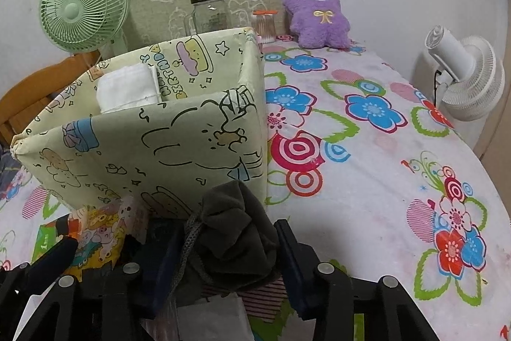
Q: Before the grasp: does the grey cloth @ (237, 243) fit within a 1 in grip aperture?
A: No.
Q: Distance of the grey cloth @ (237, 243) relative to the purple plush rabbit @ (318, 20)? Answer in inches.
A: Approximately 18.3 in.
